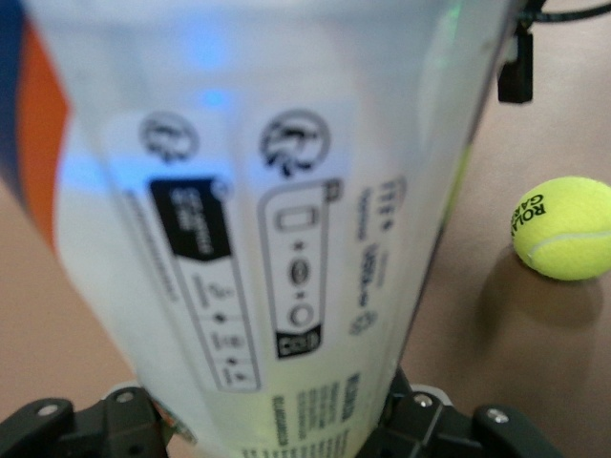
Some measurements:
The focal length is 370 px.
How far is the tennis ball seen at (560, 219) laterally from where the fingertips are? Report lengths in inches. right: 6.5
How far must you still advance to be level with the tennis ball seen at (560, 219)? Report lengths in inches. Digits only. 2.7
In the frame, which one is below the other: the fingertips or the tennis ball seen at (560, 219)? the fingertips
